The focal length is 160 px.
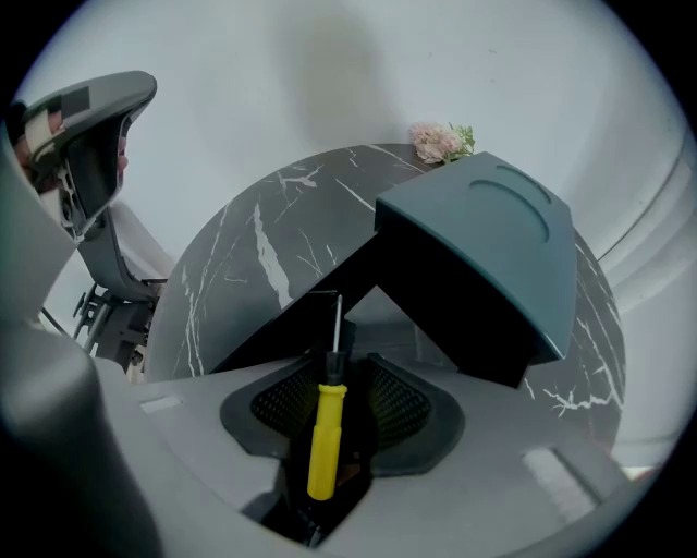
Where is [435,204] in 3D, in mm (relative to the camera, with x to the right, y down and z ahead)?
(57, -48, 97)

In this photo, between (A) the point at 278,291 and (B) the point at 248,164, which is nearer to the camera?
(A) the point at 278,291

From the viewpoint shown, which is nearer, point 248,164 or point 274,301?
point 274,301

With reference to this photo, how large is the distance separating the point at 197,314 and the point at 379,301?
0.19m

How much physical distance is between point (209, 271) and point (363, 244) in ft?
0.64

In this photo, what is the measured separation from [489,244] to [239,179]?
1.943 feet

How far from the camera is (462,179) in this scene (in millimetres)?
117

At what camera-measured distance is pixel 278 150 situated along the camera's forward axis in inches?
14.11

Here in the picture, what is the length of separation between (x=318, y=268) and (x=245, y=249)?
10.4 cm

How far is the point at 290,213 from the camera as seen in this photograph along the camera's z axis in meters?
0.21

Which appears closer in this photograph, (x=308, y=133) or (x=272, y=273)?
(x=272, y=273)

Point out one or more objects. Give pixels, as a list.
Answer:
- yellow-handled screwdriver [326, 436]

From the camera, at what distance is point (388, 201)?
0.331 feet

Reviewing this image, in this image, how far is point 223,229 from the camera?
21.1 centimetres

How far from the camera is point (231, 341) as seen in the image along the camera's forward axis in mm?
125

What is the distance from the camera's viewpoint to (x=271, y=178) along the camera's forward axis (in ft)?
0.92

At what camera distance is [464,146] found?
0.774 feet

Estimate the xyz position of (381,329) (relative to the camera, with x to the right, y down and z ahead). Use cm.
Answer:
(2.6, 4.2, 12.6)
